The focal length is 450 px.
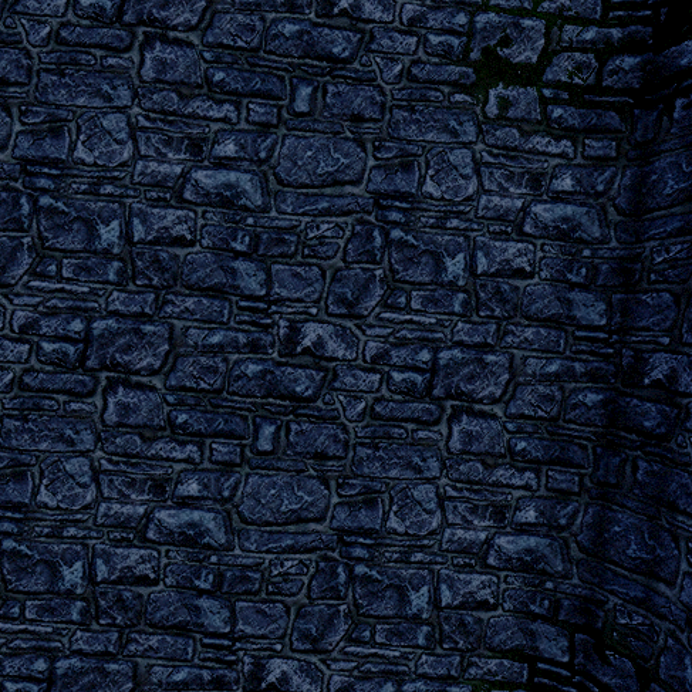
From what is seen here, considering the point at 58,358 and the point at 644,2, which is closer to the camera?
the point at 58,358

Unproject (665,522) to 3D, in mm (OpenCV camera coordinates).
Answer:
(2908, 1608, 4235)

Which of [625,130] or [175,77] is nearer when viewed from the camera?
[175,77]

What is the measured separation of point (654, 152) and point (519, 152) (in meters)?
1.30

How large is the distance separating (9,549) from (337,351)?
3.81 m

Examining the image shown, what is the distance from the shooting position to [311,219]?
4634 mm

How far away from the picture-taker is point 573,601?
479 centimetres

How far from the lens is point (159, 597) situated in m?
4.55

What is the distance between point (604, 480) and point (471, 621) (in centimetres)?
202

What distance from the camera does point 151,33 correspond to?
14.7ft

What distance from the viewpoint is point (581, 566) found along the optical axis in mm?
4781

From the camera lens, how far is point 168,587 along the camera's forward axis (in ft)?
14.9

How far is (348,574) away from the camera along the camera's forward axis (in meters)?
4.71

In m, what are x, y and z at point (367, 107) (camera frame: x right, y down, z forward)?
(0.21, -2.45, 4.67)

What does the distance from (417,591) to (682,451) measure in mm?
2852

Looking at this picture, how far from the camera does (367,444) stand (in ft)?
15.4

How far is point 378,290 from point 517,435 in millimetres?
2114

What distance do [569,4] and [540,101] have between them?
1.06 m

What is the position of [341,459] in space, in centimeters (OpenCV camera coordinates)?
(-5, 117, 469)

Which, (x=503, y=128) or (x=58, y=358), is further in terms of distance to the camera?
(x=503, y=128)

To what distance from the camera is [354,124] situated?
466 cm
